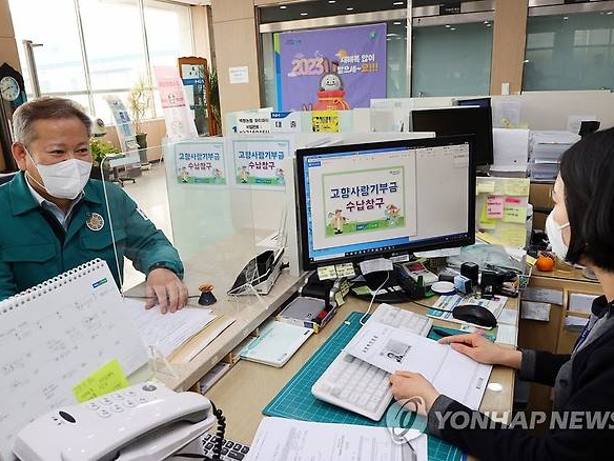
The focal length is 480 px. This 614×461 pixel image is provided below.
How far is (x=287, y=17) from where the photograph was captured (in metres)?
6.03

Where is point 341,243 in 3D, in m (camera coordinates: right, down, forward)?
(0.11, 0.04, 1.60)

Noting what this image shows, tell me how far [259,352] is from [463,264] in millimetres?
854

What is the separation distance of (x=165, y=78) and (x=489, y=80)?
3.56 metres

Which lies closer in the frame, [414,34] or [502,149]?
[502,149]

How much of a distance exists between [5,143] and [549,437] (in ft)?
21.3

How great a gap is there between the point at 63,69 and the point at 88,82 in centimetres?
49

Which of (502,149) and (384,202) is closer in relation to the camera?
(384,202)

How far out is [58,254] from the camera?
5.62 feet

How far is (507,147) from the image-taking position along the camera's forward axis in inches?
102

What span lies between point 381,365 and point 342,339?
204 mm

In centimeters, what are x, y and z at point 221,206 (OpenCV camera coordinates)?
(-40, -11, 220)

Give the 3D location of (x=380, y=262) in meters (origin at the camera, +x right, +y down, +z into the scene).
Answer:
(0.26, 0.11, 1.70)

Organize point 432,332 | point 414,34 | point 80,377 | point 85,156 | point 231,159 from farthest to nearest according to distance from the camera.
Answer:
point 414,34
point 231,159
point 85,156
point 432,332
point 80,377

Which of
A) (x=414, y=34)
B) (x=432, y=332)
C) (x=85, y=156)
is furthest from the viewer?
(x=414, y=34)

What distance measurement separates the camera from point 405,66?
5652 mm

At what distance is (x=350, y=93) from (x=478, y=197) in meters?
4.24

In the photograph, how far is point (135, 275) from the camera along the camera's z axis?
1.86 meters

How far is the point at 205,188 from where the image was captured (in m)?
2.17

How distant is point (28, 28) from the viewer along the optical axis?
6991 mm

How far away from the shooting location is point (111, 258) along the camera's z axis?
182cm

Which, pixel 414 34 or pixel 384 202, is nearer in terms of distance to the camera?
pixel 384 202

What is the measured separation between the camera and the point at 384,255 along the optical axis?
5.46 ft
